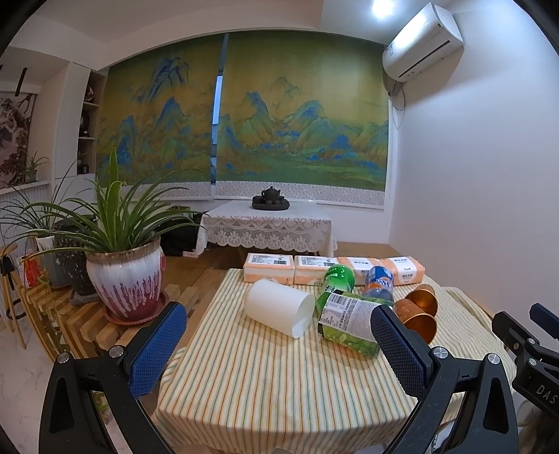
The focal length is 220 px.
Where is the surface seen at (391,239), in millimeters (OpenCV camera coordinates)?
(1014, 105, 1840)

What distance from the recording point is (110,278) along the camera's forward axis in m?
0.268

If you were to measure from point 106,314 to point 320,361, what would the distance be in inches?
15.84

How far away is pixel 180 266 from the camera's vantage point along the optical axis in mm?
1271

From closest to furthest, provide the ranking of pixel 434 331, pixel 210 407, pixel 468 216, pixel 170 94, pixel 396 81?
pixel 210 407 → pixel 434 331 → pixel 468 216 → pixel 396 81 → pixel 170 94

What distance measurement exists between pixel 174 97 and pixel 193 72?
0.941 ft

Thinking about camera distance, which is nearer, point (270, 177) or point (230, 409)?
point (230, 409)

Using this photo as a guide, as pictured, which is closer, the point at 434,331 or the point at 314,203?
the point at 434,331

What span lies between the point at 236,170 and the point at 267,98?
678 millimetres

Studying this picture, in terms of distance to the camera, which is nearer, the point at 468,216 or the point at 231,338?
the point at 231,338

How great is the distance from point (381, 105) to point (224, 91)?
1.374 metres

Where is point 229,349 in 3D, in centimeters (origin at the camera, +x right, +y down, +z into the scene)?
(-7.3, 17.6, 28.1)

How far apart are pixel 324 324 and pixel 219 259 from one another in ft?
4.036

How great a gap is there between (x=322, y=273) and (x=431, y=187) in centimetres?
123.7

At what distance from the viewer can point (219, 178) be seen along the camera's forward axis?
182.4 centimetres

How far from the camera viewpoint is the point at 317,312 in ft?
1.268

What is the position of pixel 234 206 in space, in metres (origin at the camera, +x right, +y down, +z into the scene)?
(-0.300, -0.138, 1.471)

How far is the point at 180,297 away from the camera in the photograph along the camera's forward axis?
44.3 cm

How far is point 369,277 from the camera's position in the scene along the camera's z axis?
429 millimetres

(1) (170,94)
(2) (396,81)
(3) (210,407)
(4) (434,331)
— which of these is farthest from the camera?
(1) (170,94)

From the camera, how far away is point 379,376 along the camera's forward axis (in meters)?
0.228

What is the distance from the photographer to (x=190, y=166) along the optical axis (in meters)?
1.786

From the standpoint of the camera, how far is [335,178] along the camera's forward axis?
1.800 metres
